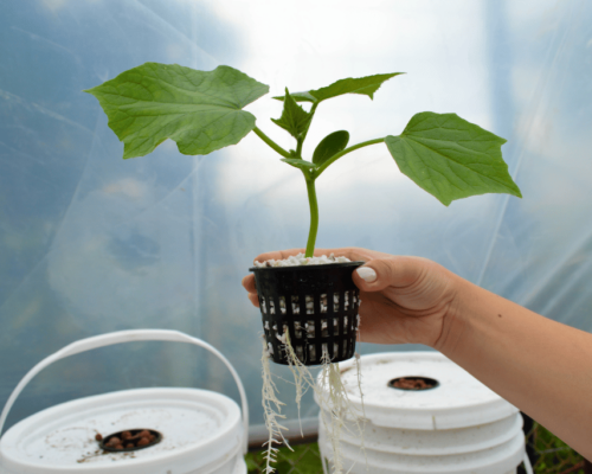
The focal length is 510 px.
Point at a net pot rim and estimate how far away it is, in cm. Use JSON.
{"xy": [308, 267], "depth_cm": 41.0}
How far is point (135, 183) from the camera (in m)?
0.942
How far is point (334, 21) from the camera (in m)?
1.031
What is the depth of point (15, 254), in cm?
87.0
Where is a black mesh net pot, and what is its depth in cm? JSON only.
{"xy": [309, 311], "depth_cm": 42.6}
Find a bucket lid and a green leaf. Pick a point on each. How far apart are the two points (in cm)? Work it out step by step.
Bucket lid: pixel (420, 404), depth ≈ 69.6 cm
Green leaf: pixel (178, 108), depth ≈ 41.0 cm
Gap in the image plane ≈ 42.6 cm
Depth gap = 69.6 − 41.0 = 28.6 cm
Total distance = √(gap in the image plane² + depth gap²) = √(42.6² + 28.6²) = 51.3 cm
